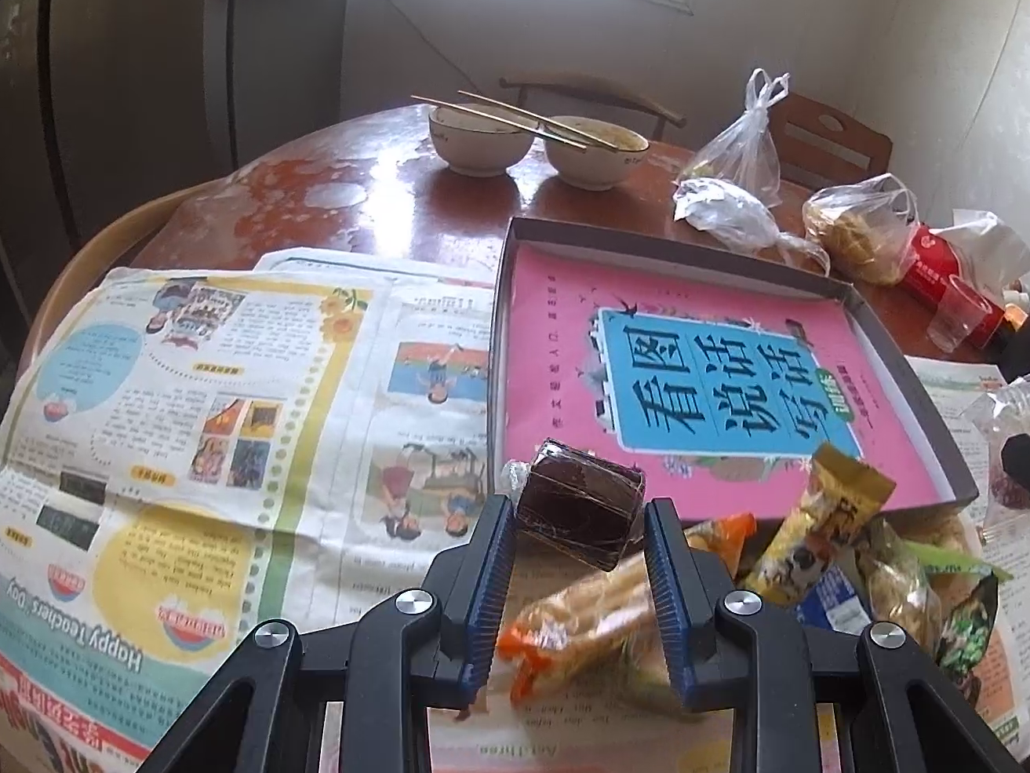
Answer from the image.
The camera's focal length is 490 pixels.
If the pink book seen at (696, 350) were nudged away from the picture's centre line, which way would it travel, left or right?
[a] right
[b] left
[a]
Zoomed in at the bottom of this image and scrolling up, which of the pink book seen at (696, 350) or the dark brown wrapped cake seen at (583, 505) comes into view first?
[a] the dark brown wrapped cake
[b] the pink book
[a]
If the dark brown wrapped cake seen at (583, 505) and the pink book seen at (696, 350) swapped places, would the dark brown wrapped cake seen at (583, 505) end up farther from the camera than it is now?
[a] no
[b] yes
[b]
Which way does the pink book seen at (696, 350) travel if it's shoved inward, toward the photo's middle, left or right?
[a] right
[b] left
[b]
